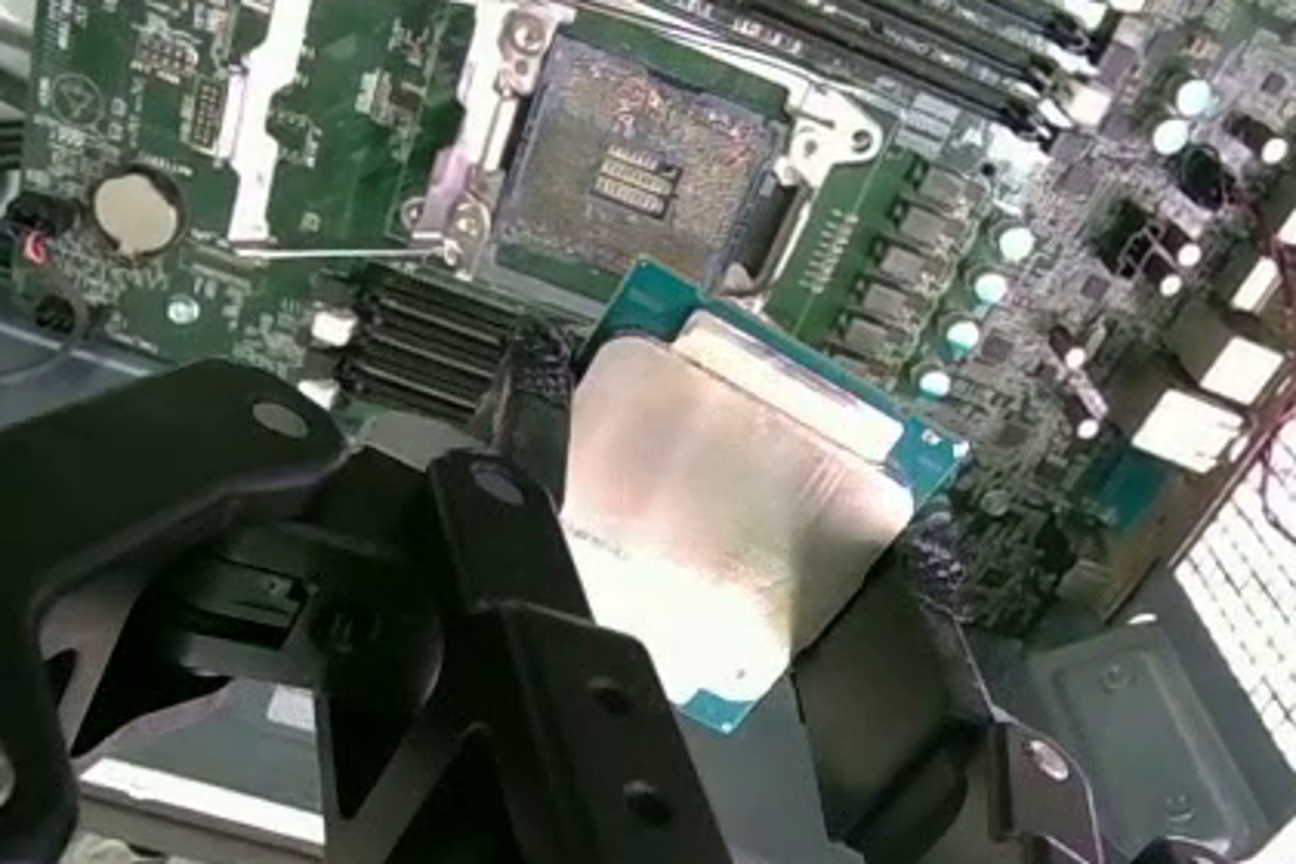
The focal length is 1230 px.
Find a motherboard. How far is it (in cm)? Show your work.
Pixel: (942, 109)
Edge pixels: (20, 239), (1245, 239)
Apparent size = 1245 − 20 = 1225 px
Physical size ≈ 30.2 cm
Distance = focal length × physical size ÷ apparent size = 1230 × 30.2 ÷ 1225 = 30.3 cm
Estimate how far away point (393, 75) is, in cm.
28.6
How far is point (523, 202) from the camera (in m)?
0.300
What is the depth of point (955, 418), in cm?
33.4
